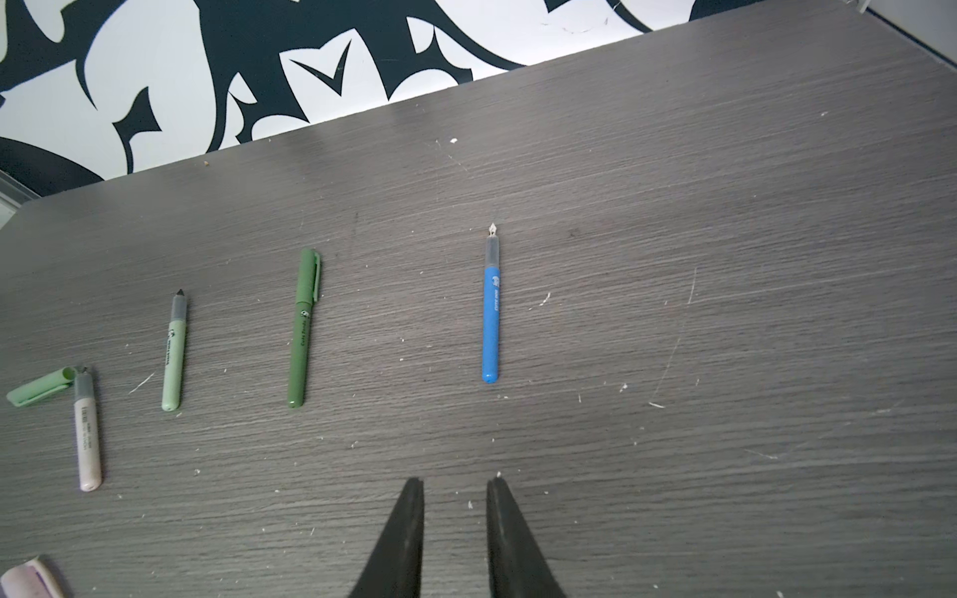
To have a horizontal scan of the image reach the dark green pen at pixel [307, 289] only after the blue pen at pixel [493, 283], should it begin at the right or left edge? right
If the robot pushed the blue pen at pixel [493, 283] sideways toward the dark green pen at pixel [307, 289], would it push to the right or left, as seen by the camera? left
